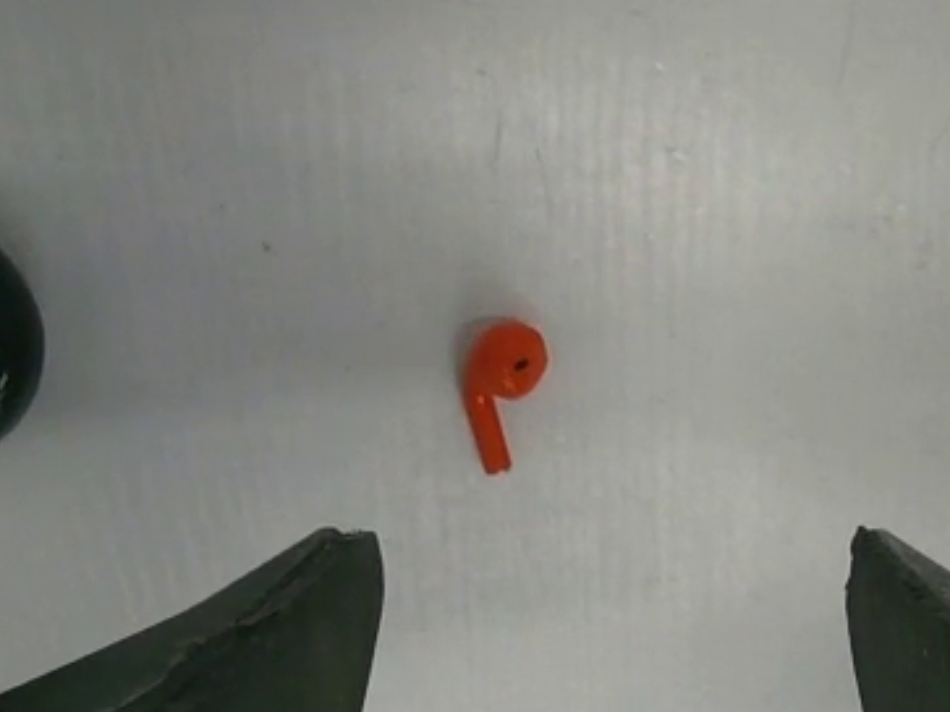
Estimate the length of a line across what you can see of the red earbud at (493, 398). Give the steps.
Physical size: about 2.7 cm
Endpoints: (476, 445), (521, 323)
Size in the image = sqrt((521 - 476)^2 + (445 - 323)^2) = 130 px
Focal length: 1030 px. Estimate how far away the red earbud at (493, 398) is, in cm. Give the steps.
Depth = focal length * physical size / size in the image = 1030 * 2.7 / 130 = 21.4 cm
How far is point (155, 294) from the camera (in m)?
0.193
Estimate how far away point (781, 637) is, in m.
0.251
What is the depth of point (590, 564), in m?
0.232
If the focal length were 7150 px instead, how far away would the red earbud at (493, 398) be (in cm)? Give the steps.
Depth = focal length * physical size / size in the image = 7150 * 2.7 / 130 = 148.5 cm
